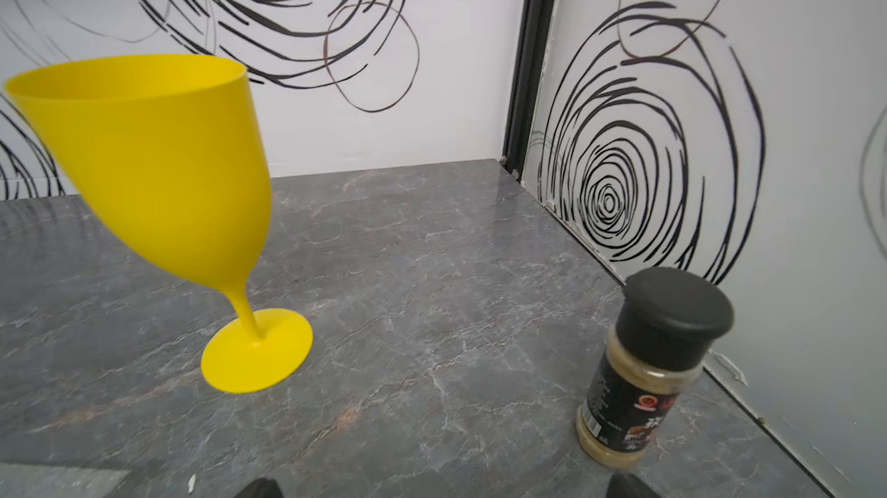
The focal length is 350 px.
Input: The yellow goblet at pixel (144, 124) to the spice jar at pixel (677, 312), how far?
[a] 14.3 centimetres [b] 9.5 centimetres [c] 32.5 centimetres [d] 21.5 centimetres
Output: d
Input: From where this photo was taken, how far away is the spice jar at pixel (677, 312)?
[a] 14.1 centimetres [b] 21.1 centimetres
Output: a
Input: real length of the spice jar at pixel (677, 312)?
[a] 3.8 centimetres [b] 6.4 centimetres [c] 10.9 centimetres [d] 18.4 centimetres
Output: c
